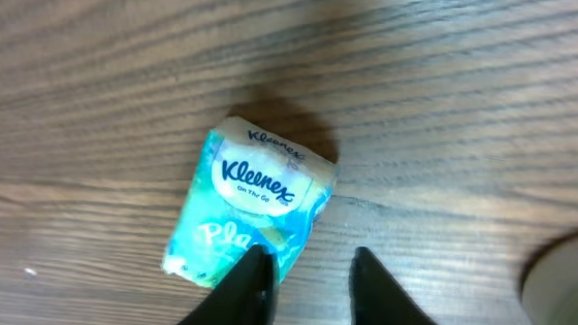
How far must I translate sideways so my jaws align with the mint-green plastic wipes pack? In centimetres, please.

left: 1.5 centimetres

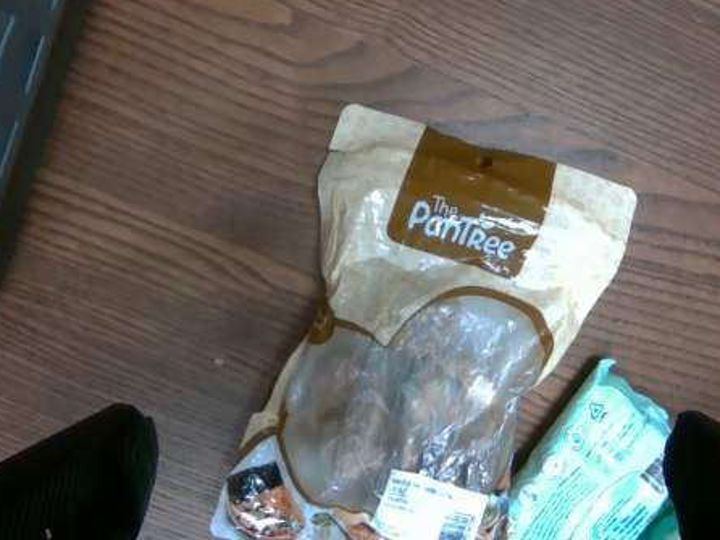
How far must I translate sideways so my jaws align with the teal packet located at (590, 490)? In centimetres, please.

right: 9.7 centimetres

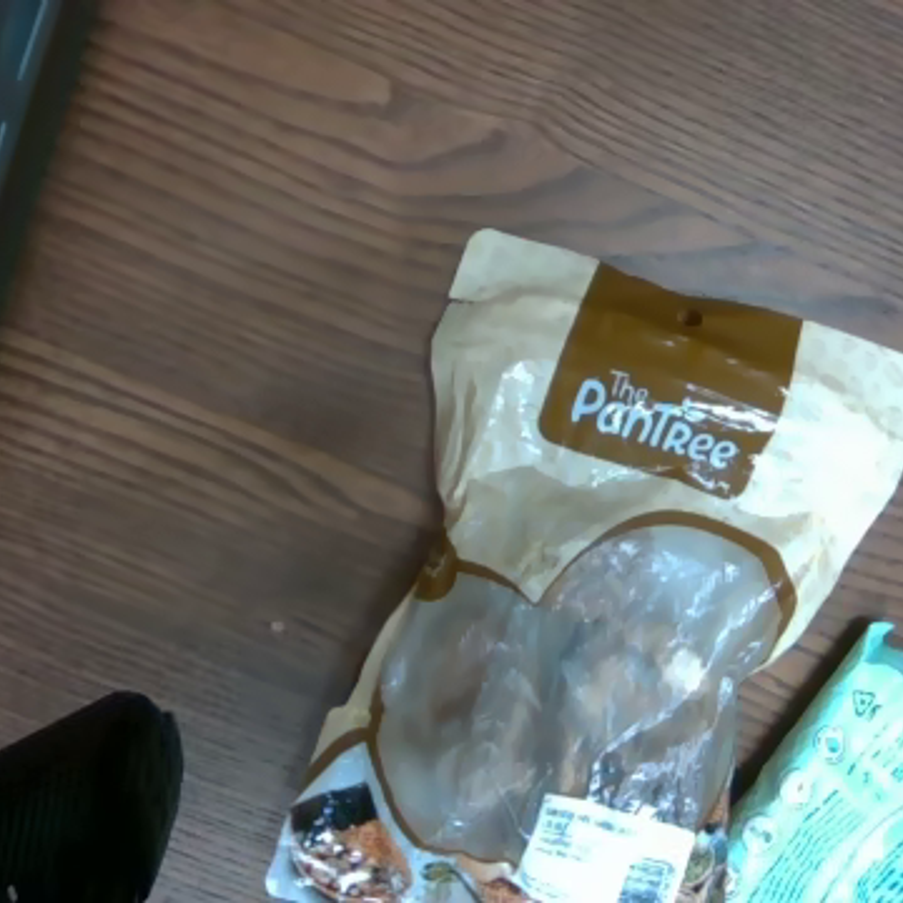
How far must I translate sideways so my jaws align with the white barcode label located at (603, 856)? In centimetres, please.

right: 1.2 centimetres

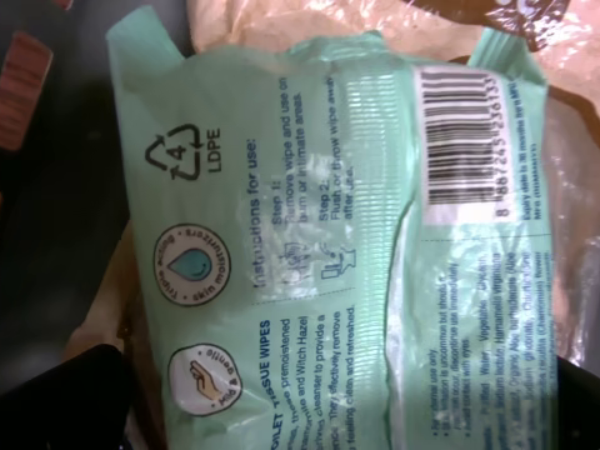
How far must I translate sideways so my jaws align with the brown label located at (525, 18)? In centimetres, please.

right: 5.7 centimetres

